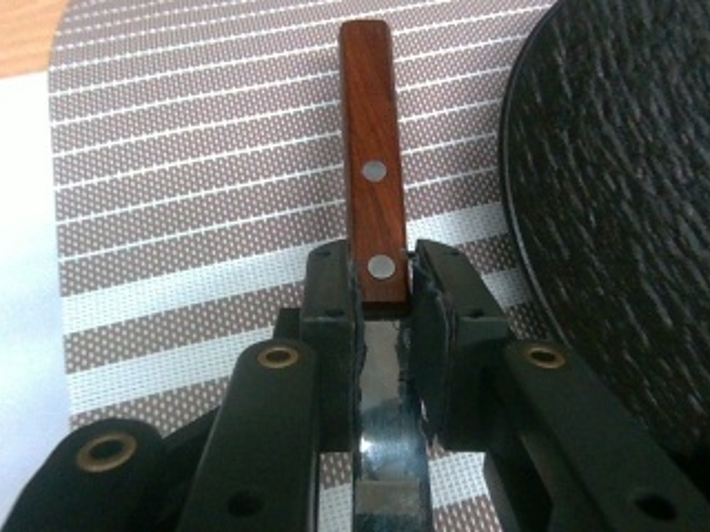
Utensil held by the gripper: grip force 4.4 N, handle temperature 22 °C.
If I'm looking through this camera, how far away is the placemat at (200, 142)?

Close to 0.159 metres.

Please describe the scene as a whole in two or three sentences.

A black mechanical gripper extends from the bottom of the view and holds a utensil that has a reddish-brown handle with two metal rivets. Beneath it lies a woven mat with white stripes, and a dark, textured, round object occupies the right side. A pale surface is visible along the left edge, with a small orange-brown area in the upper left corner.

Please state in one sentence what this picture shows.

The picture shows a black gripper closed around a utensil with a wooden handle and a metal lower part, above a striped woven mat beside a dark round object.

Estimate the camera's range to the spot at pixel (473, 278).

Estimated at 0.089 metres.

Next: depth of the plate at (666, 200) minus depth of the knife at (376, 167).

by 0.043 metres

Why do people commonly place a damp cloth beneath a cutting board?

A damp cloth keeps the cutting board from sliding while food is being cut.

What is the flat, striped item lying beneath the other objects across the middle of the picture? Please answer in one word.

Placemat

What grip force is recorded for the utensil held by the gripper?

4.4 N

